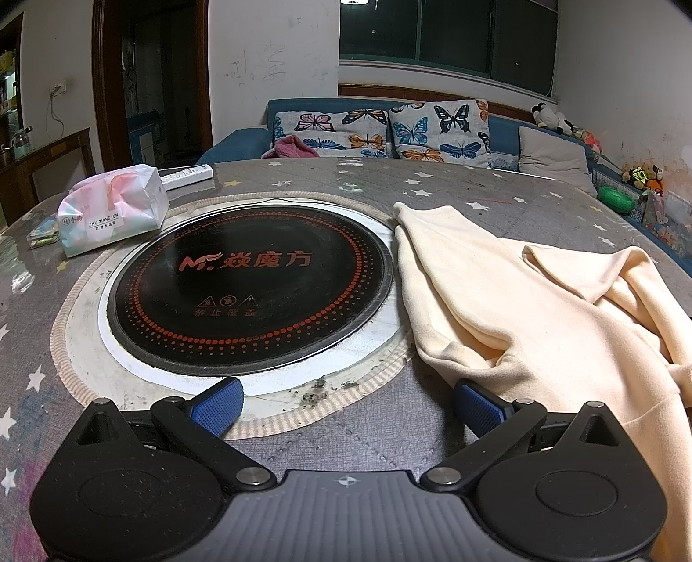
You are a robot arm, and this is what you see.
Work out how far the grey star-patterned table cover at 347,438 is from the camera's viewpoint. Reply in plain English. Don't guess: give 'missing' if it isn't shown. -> Its depth is about 13.1 centimeters.
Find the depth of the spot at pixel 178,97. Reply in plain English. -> I'd say 271.7 centimeters.
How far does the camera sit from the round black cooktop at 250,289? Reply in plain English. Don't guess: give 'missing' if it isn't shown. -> Roughly 22.6 centimeters from the viewpoint.
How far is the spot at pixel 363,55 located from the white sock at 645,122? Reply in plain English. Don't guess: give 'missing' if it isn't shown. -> missing
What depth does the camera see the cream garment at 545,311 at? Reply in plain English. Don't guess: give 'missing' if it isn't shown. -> The cream garment at 545,311 sits about 18.4 centimeters away.
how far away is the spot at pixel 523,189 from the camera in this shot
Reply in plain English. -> The depth is 46.4 centimeters.
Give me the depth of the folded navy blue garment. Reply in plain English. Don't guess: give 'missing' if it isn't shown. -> missing
